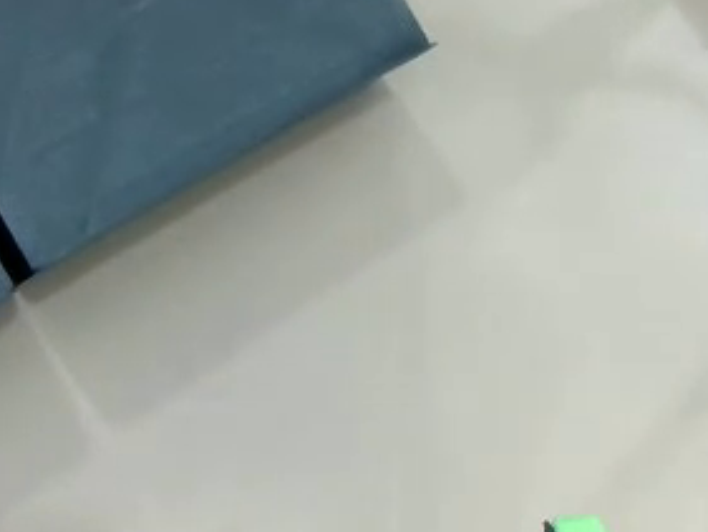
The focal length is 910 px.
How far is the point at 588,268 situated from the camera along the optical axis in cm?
48.5

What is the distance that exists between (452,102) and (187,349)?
0.199 m

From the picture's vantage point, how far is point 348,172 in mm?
462

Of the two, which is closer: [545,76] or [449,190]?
[449,190]

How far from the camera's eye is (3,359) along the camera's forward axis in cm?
38.7

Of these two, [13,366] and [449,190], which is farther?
[449,190]

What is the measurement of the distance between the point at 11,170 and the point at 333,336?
17.0 centimetres

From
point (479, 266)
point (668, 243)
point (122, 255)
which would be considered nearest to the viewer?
point (122, 255)

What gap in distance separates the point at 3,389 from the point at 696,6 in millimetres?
491

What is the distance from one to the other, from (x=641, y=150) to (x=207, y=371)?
28.5 centimetres

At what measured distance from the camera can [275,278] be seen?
43.4 cm

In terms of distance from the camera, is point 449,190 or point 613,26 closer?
point 449,190

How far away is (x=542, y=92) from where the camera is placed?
1.684ft

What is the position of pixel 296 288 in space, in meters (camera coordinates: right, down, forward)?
(-0.027, 0.011, 0.435)

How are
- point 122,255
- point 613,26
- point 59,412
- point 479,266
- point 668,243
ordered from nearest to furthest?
point 59,412 → point 122,255 → point 479,266 → point 668,243 → point 613,26

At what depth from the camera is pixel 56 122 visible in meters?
0.352

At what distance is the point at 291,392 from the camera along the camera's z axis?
419mm

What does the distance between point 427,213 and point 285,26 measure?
4.92 inches

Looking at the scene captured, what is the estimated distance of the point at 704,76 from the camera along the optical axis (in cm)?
55.5

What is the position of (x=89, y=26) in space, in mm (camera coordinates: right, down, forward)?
(-109, -101, 362)

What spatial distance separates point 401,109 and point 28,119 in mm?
207

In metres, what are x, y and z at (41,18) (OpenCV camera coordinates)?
(-0.127, -0.103, 0.354)

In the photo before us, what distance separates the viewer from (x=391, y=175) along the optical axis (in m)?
0.469
